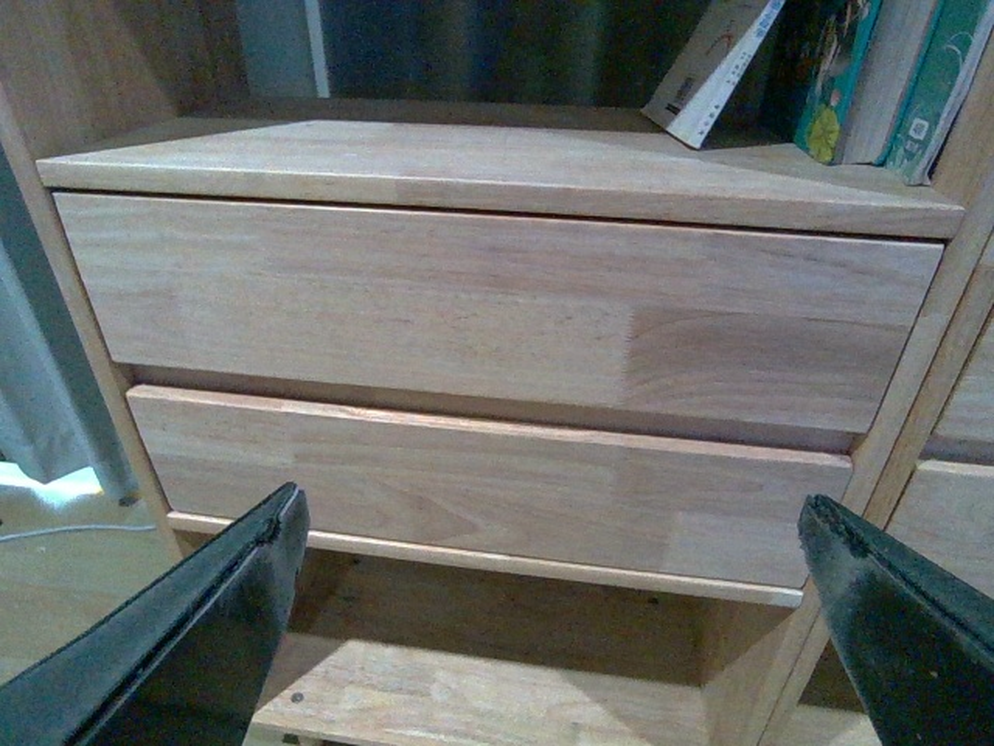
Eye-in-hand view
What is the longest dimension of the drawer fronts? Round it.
About 22 inches.

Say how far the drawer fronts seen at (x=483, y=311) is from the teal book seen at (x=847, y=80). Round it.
About 11 inches.

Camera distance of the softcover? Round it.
About 18 inches.

